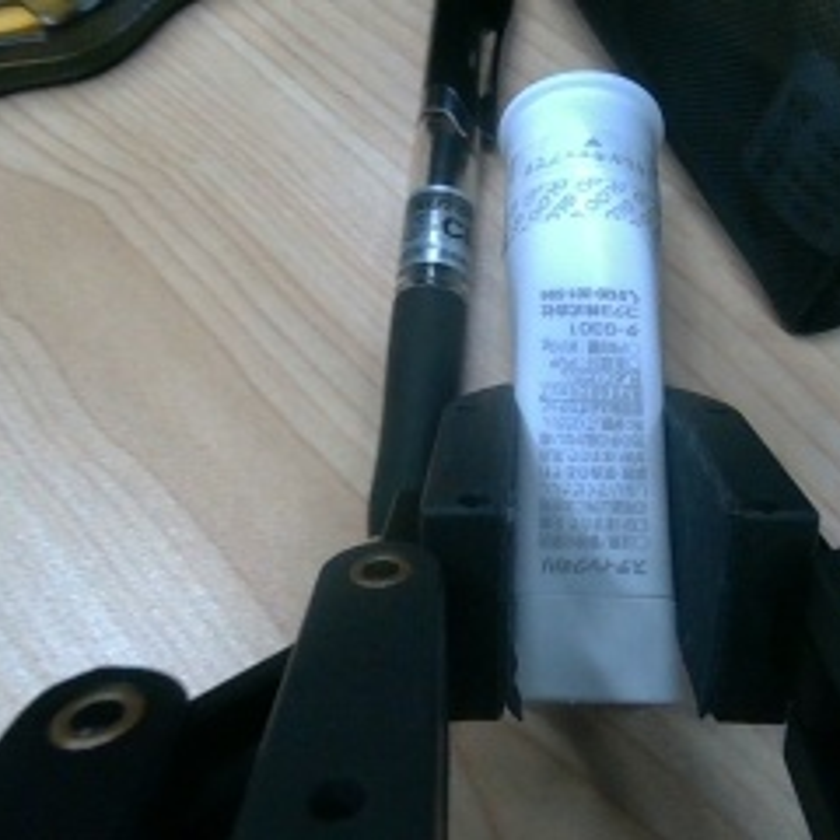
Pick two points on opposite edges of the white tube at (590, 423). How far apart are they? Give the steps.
Actual span ~ 7.7 cm
Opposite edges: (580, 74), (598, 700)
Span in pixels = sqrt((598 - 580)**2 + (700 - 74)**2) = 626 px
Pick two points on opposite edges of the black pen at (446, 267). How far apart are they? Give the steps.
Actual span ~ 1.1 cm
Opposite edges: (402, 262), (471, 271)
Span in pixels = sqrt((471 - 402)**2 + (271 - 262)**2) = 70 px
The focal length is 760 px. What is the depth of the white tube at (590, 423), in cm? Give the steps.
Depth = focal length * actual span / span in pixels = 760 * 7.7 / 626 = 9.3 cm
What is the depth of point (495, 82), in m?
0.143
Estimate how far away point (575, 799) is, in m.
0.096
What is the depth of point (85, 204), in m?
0.135
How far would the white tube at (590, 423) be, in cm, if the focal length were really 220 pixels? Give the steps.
Depth = focal length * actual span / span in pixels = 220 * 7.7 / 626 = 2.7 cm
